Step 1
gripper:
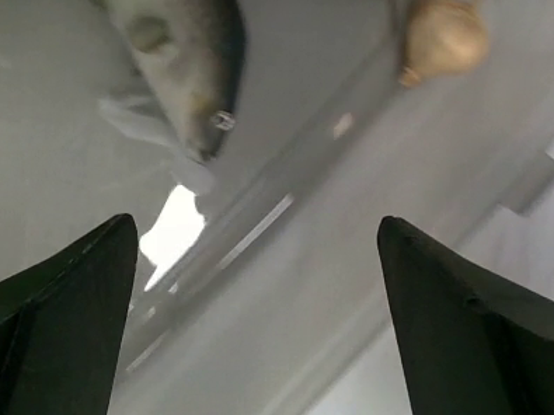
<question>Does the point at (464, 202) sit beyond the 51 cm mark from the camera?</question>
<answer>no</answer>
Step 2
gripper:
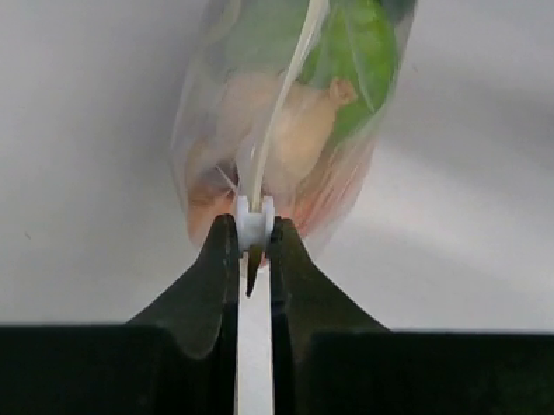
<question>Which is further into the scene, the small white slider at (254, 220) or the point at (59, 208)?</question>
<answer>the point at (59, 208)</answer>
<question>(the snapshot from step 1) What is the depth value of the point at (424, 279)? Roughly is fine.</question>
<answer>11 cm</answer>
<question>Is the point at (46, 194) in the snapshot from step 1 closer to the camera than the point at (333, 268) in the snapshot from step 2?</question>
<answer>yes</answer>
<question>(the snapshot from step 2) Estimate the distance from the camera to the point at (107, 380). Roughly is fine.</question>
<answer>4 cm</answer>
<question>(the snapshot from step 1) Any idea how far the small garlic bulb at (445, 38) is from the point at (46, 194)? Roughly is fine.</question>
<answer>23 cm</answer>
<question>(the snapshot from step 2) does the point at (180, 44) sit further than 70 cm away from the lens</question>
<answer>no</answer>
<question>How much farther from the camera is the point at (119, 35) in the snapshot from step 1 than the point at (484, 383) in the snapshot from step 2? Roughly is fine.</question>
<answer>24 cm</answer>
